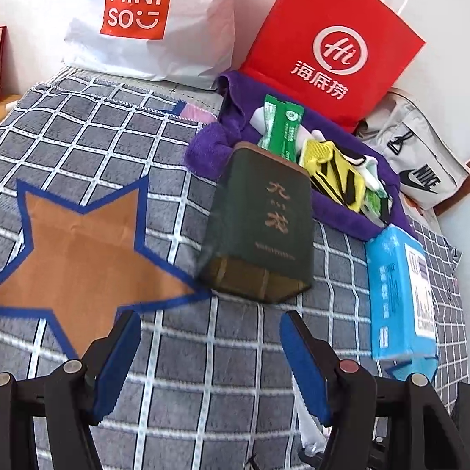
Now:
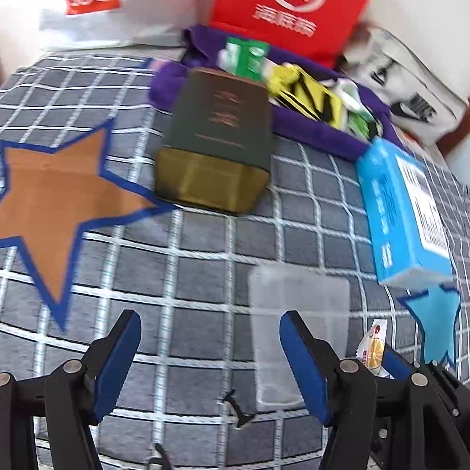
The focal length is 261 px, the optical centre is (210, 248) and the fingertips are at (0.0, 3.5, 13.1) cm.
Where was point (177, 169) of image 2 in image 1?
[219, 261]
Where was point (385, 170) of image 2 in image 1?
[394, 259]
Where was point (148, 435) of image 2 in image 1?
out of view
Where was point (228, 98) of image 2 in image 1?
[279, 193]
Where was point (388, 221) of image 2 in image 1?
[390, 308]
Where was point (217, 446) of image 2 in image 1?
out of view
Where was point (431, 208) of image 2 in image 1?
[427, 293]
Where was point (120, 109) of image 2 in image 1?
[154, 166]
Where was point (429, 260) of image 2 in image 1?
[419, 345]
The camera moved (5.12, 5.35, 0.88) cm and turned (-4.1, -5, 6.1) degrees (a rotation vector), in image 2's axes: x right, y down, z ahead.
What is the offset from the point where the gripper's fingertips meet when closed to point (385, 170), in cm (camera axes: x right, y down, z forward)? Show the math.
Match in image 1: (394, 259)
Lens distortion: too large to triangulate
Depth ~ 22.0 cm
Right of the camera ~ 18.3 cm
Down from the camera ~ -8.2 cm
Offset = (right, down, depth) - fingertips = (18.3, -8.2, 22.0) - (0.0, 3.5, 13.1) = (18.3, -11.7, 8.9) cm
Would closing now pinch that exact spot? no
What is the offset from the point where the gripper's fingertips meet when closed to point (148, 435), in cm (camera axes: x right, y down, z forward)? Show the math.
Match in image 1: out of view, so can't triangulate
Depth ~ 13.3 cm
Right of the camera ~ -4.0 cm
Down from the camera ~ 12.1 cm
Offset = (right, down, depth) - fingertips = (-4.0, 12.1, 13.3) - (0.0, 3.5, 13.1) = (-4.0, 8.6, 0.2) cm
Would closing now pinch that exact spot? no
